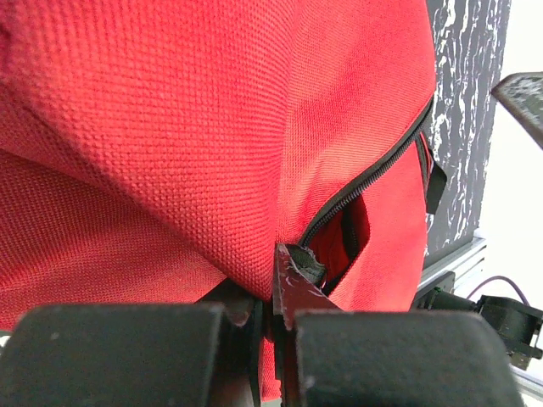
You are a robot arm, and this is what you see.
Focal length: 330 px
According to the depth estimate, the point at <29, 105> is 6cm from the camera.
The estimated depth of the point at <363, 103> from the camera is 17cm.
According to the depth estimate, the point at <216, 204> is 8cm from the camera.
